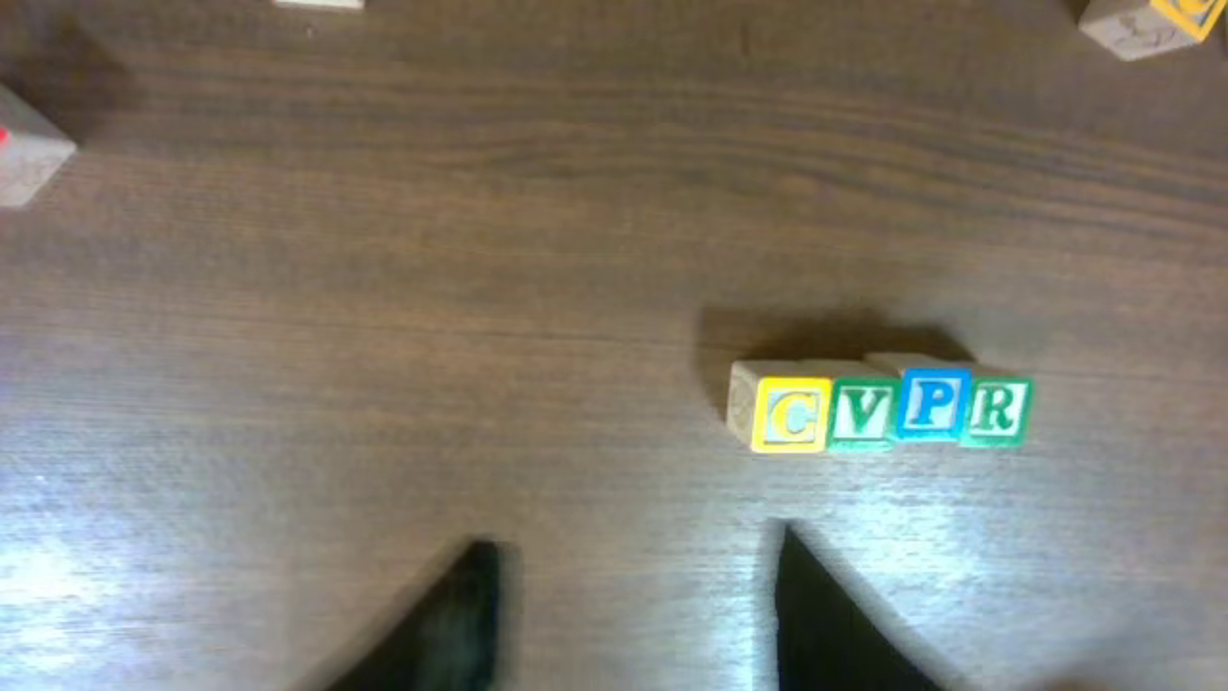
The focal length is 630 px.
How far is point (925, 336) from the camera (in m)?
0.28
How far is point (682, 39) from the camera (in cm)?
23.5
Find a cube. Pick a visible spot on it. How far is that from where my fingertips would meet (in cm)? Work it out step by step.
Where the fingertips would meet: pixel (609, 567), depth ≈ 9.5 cm
Cube: pixel (778, 390), depth ≈ 23.8 cm
Ahead = object depth - fingertip depth = 23.8 - 9.5 = 14.3 cm
Right of the fingertips ≈ 6.3 cm
Down from the fingertips ≈ -1.7 cm
Straight-line distance = sqrt(ahead^2 + right^2 + down^2) = sqrt(14.3^2 + 6.3^2 + (-1.7)^2) = 15.7 cm
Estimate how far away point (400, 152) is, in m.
0.23
